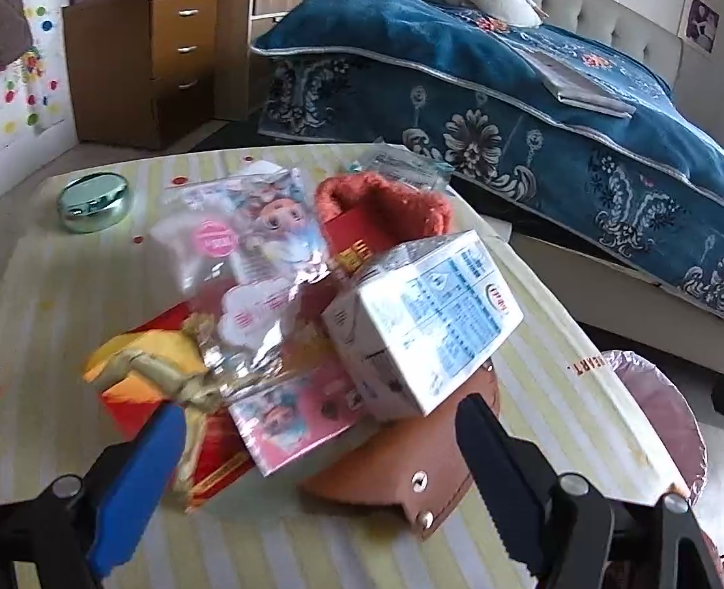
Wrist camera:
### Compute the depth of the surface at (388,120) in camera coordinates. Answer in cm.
57.1

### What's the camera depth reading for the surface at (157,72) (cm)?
105.0

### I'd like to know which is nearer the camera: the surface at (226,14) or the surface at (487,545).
surface at (487,545)

